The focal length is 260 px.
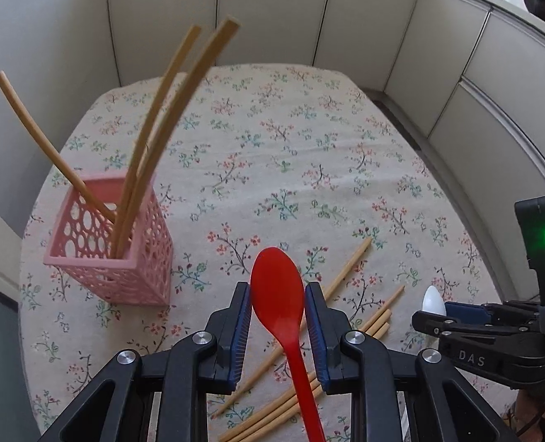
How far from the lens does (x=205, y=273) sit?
0.781 ft

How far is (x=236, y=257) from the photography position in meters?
0.251

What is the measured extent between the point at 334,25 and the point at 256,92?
27.06 inches

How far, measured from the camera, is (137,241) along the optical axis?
14.0 centimetres

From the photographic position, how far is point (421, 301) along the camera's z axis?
0.244 m

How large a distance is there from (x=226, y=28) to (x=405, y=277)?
0.285 metres

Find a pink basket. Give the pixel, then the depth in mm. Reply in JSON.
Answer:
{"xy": [112, 248], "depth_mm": 176}

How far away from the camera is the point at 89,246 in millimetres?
188

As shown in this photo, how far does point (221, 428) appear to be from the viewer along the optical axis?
0.158 m

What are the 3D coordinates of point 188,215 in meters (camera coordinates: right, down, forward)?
(-0.092, -0.006, 0.271)

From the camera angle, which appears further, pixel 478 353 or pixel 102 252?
pixel 102 252

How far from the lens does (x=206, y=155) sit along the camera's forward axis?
33.6cm

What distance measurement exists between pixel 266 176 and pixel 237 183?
3.8 cm

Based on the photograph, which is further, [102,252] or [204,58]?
[102,252]

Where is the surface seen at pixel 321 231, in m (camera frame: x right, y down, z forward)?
(0.054, 0.012, 0.280)

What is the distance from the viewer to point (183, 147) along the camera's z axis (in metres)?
0.338

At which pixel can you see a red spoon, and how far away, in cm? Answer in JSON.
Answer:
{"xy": [278, 298], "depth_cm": 11.3}

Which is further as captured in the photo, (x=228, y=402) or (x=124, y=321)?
(x=124, y=321)

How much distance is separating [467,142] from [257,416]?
0.971m
